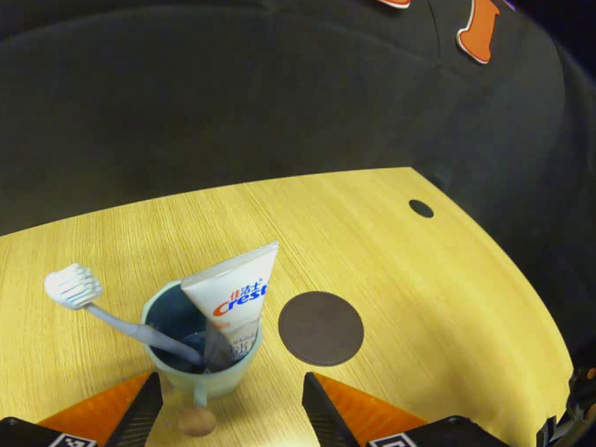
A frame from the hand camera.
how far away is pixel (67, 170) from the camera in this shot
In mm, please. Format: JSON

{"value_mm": 260}

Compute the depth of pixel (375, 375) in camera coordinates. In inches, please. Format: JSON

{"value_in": 10.4}

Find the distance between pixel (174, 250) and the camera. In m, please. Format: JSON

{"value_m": 0.338}

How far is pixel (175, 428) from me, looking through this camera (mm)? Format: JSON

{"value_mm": 170}

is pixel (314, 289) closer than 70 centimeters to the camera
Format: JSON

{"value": true}

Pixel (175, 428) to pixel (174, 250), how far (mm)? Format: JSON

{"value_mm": 248}

